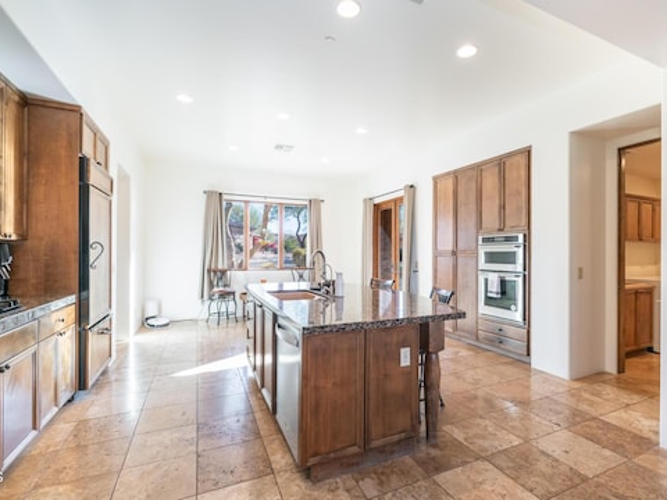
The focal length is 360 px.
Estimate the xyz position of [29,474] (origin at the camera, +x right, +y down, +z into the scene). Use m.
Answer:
(-1.72, 1.28, 2.24)

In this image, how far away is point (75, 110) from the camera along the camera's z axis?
317 cm

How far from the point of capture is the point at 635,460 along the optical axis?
2.10m

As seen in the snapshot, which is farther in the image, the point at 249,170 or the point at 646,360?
the point at 249,170

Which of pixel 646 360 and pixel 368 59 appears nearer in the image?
pixel 368 59

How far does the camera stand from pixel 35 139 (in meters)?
3.10

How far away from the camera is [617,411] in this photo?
275 cm

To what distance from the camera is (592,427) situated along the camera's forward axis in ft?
8.28

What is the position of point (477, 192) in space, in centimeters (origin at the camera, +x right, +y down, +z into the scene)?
(187, -74, 457)

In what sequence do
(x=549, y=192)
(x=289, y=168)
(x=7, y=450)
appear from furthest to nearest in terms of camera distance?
(x=289, y=168) → (x=549, y=192) → (x=7, y=450)

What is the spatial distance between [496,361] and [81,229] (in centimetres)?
430

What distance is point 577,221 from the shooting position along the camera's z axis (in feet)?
11.4

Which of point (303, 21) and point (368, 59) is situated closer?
point (303, 21)

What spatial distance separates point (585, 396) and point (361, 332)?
7.92ft

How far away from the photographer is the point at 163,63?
3262 millimetres

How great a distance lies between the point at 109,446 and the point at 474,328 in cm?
396

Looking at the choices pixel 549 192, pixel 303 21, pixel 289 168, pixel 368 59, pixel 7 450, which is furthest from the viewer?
pixel 289 168

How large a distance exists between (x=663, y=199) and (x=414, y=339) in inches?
72.1

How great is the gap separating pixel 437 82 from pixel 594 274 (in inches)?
100

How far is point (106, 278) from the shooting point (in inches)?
154

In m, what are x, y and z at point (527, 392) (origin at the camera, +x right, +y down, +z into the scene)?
(1.78, 1.30, 3.19)

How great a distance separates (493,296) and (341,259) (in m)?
4.30

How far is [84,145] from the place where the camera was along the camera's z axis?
3269 mm
